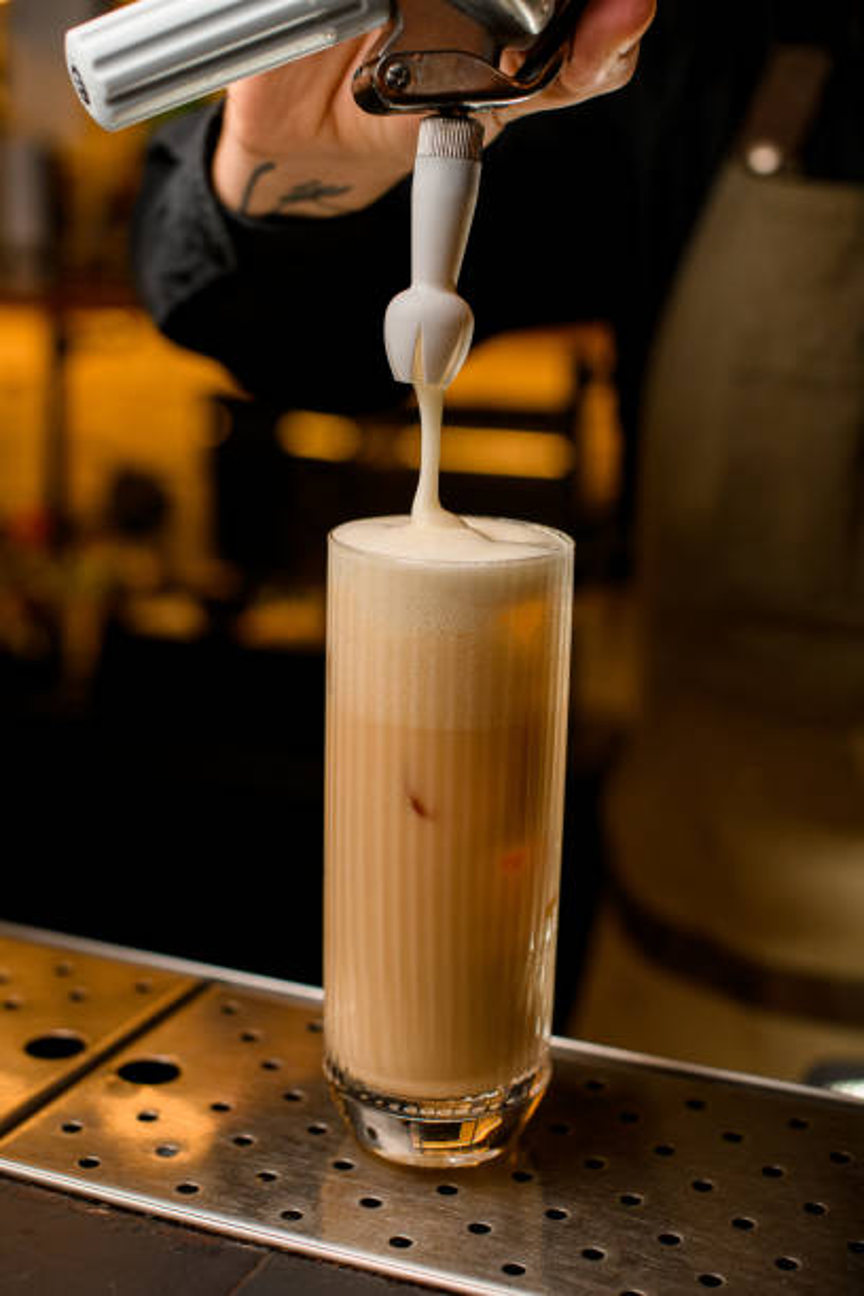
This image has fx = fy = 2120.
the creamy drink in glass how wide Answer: approx. 5.9 cm
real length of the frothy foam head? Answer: approx. 6.0 cm
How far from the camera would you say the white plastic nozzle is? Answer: approx. 51.0 cm
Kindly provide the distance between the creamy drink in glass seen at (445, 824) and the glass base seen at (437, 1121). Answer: approx. 8.2 cm
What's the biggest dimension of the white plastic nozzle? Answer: approx. 6.4 cm
